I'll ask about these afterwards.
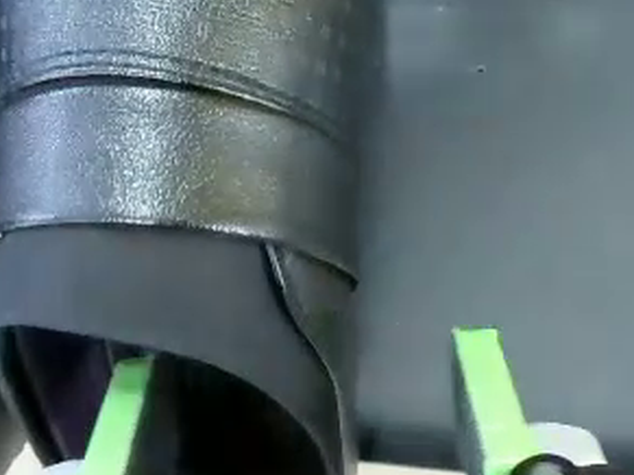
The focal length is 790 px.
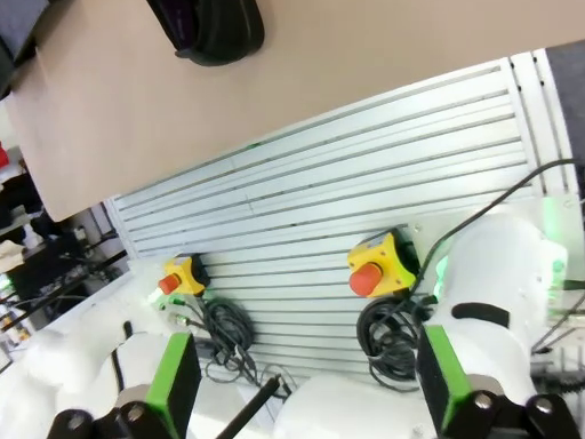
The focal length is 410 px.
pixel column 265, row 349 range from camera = 93.2 cm
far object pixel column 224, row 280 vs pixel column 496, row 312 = Pixel column 224, row 280
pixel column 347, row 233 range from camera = 66.3 cm
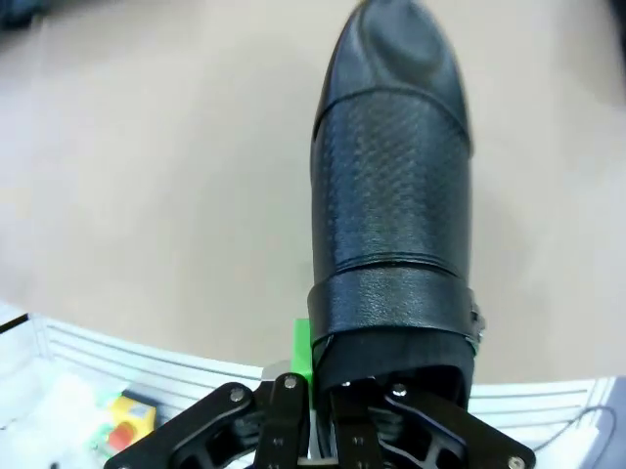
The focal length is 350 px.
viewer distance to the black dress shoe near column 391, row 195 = 11.6 cm
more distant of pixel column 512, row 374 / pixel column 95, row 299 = Pixel column 95, row 299
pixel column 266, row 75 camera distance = 25.3 cm
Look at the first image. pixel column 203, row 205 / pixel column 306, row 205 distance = 1.6 cm
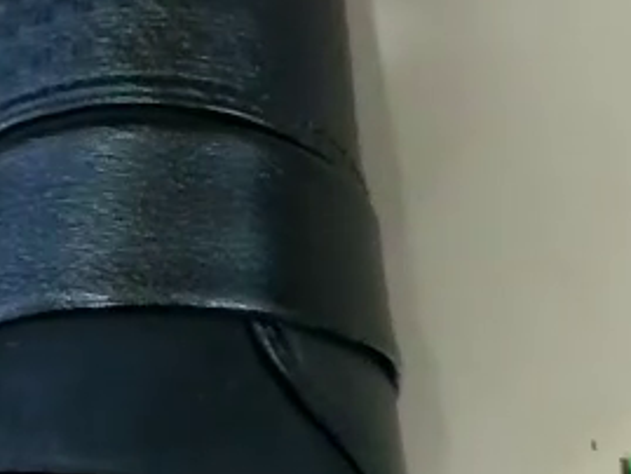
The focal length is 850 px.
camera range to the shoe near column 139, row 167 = 10.5 cm
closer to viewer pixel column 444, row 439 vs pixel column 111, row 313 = Pixel column 111, row 313
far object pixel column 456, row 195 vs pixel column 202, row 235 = Pixel column 456, row 195
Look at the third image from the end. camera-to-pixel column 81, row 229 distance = 294.0 cm
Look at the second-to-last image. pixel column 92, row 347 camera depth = 51.3 cm
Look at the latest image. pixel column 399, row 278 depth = 18.8 cm
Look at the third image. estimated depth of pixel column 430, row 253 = 11.2 cm
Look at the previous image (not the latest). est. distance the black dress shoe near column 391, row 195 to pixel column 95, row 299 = 33.8 cm
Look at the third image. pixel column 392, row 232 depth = 11.3 cm
